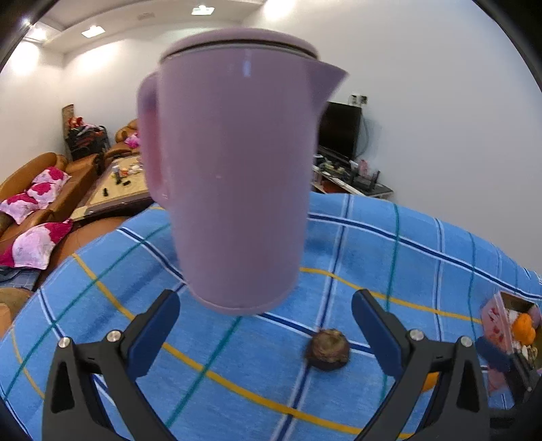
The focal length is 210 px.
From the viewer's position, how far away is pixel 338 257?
25.0 cm

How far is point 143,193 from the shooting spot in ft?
3.61

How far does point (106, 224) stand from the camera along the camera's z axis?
0.93 meters

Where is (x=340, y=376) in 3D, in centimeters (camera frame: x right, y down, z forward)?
(6.6, 12.5, 13.9)

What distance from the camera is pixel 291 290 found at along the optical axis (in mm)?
215

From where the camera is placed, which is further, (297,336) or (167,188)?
(297,336)

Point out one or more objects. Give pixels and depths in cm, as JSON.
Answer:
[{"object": "dark round fruit", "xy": [327, 349], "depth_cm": 14.5}]

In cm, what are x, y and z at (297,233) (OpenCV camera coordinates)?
(2.7, 0.1, 17.4)

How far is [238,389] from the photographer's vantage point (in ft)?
0.43

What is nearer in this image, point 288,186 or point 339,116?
point 288,186

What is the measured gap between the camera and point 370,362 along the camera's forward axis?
0.479ft

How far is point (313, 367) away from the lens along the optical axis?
14.9cm

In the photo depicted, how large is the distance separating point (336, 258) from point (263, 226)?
0.15m

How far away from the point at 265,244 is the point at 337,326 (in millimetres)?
113

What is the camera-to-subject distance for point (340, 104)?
4.471ft

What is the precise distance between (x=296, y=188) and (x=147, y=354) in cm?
13.4

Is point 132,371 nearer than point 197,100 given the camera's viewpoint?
Yes

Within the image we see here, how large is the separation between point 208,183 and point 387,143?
5.264 feet
